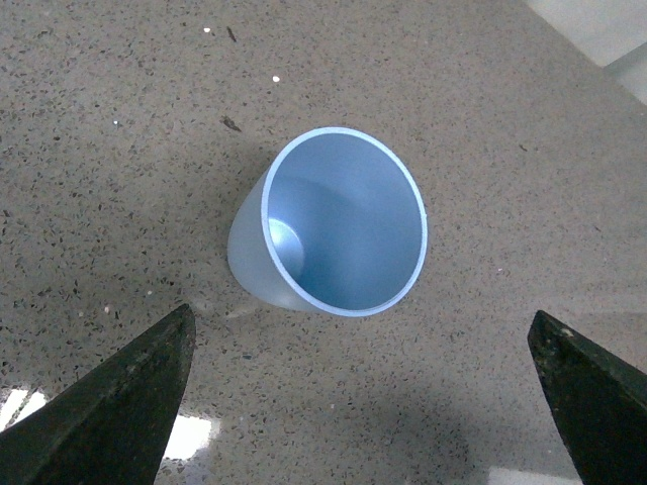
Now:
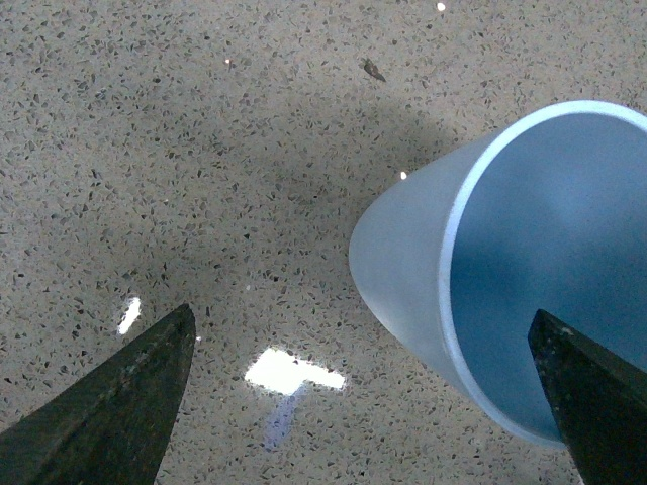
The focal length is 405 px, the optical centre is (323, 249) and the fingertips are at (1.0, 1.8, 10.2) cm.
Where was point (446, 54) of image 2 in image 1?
[284, 110]
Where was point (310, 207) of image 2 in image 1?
[194, 226]
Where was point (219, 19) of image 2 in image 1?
[106, 92]
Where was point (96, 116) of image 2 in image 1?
[5, 168]
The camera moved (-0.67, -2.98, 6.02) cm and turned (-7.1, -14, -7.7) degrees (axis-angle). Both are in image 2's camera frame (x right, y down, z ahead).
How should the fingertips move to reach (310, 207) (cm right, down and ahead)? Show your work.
Match in image 1: (194, 226)
Lens distortion: small
With the camera's turn undone = (194, 226) rotated by (7.1, 14, 7.7) degrees = (303, 167)
Shift in y = 167 - 207 = -40 px
Pixels from centre = 167 - 249 = -82 px
Depth = (focal length × move down - pixels from centre × move ahead) / shift = (405 × (-2.98) - (-82) × 6.02) / (-40) = (-1206.9 - (-493.64)) / (-40) = -713.26 / (-40) = 17.8 cm
Right of the camera = (x - centre x) × depth / focal length = (310 - 323) × 17.8 / 405 = -0.6 cm
Down from the camera = (y - centre y) × depth / focal length = (207 - 249) × 17.8 / 405 = -1.8 cm
Offset = (right, down, depth) - fingertips = (-0.6, -1.8, 17.8) - (1.0, 1.8, 10.2) = (-1.6, -3.6, 7.6) cm
Is that point where the fingertips would close? no
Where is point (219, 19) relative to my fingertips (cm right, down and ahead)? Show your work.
Match in image 1: (106, 92)
Lens distortion: small, but there's too little parallax to triangulate reliably
Estimated depth ≈ 16.8 cm
Right of the camera = (x - centre x) × depth / focal length = (219 - 323) × 16.8 / 405 = -4.3 cm
Down from the camera = (y - centre y) × depth / focal length = (19 - 249) × 16.8 / 405 = -9.5 cm
Offset = (right, down, depth) - fingertips = (-4.3, -9.5, 16.8) - (1.0, 1.8, 10.2) = (-5.3, -11.3, 6.6) cm
Is that point where the fingertips would close? no
